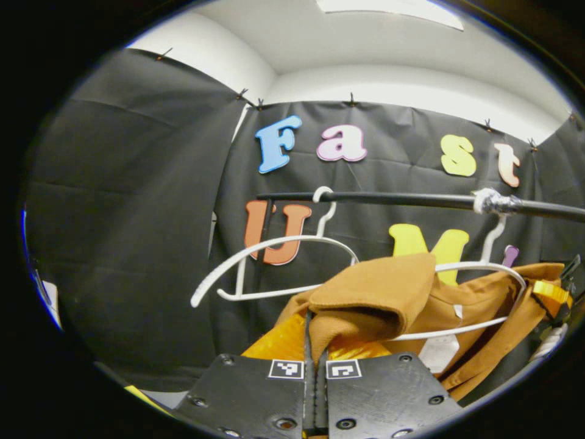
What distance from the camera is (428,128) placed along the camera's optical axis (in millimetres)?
634

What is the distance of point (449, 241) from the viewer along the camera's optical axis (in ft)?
1.738

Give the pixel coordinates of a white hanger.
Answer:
(480, 267)

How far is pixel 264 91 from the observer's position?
164.5 centimetres

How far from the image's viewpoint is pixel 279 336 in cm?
9.2

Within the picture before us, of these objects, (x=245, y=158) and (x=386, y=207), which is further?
(x=245, y=158)

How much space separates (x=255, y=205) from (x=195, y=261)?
410 mm

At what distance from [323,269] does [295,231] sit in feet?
0.662

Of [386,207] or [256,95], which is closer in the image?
[386,207]

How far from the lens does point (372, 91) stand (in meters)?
1.164

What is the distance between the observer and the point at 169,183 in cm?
70.3

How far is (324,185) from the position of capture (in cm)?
78.2

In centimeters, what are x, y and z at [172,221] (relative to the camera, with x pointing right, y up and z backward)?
(-51.4, -0.4, -72.7)

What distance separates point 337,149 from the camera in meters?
0.780

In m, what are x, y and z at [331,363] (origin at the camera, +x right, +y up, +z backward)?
(0.013, -0.070, -0.061)

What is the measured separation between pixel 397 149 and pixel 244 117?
2.829 ft

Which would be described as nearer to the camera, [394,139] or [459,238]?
[459,238]

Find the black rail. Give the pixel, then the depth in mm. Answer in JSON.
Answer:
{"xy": [404, 198], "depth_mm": 202}

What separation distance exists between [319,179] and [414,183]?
0.386 metres

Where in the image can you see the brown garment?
[379, 296]
